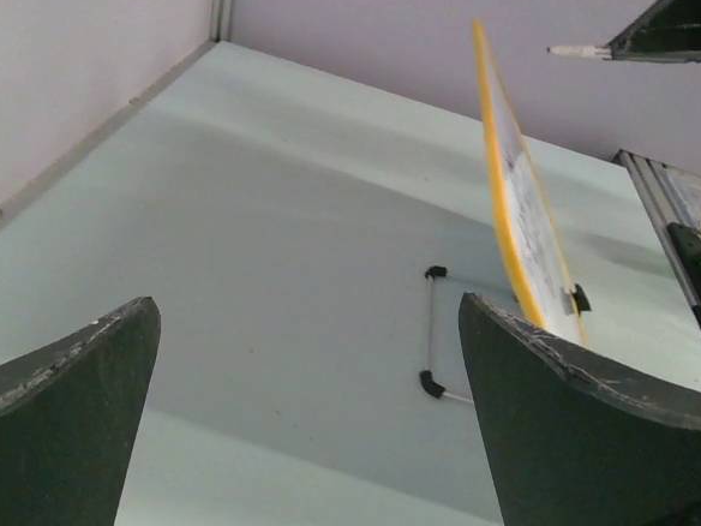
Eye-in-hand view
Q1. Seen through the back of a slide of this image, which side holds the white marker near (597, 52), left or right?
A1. left

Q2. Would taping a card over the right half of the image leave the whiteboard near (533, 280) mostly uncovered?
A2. no

